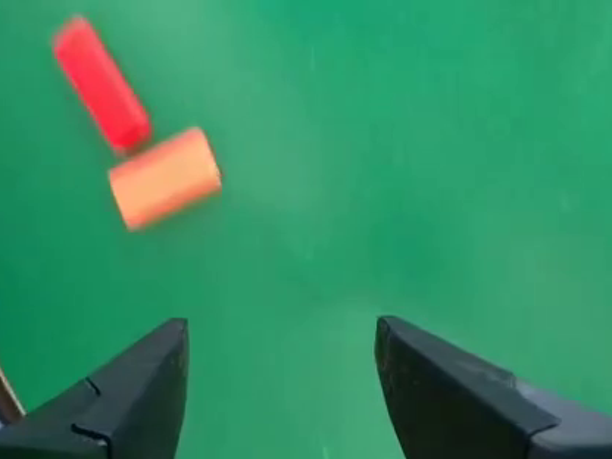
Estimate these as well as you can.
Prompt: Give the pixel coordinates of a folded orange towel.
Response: not in view

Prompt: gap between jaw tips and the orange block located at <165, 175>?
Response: 20.6cm

